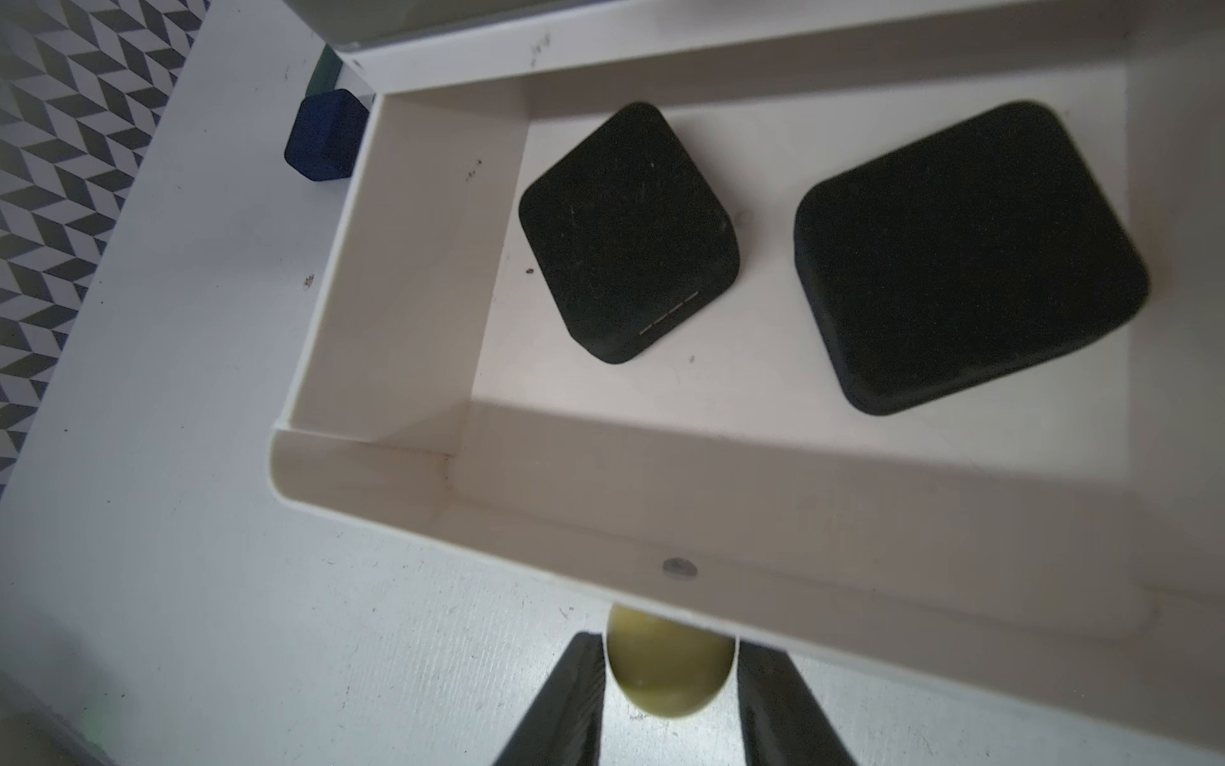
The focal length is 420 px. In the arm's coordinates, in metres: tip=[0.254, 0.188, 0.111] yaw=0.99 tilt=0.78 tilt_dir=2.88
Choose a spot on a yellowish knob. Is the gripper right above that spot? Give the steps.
Yellowish knob: at (667, 683)
Where the gripper would land: (667, 648)
Gap right in the image ≈ 0.003 m
Gap up in the image ≈ -0.003 m
Image right, in the arm's axes = (cos(yaw), sin(yaw)) = (cos(0.99), sin(0.99)) = (0.549, 0.836)
Image up, in the arm's axes = (-sin(yaw), cos(yaw)) = (-0.836, 0.549)
Move = gap right × image right + gap up × image up = 0.003 × (0.549, 0.836) + (-0.003) × (-0.836, 0.549) = (0.004, 0.001) m
Target = tip + move = (0.254, 0.188) + (0.004, 0.001) = (0.258, 0.189) m
Length of the move = √(0.004² + 0.001²) = 0.004 m
Lined up (within 0.02 m)? 0.004 < 0.02, so yes
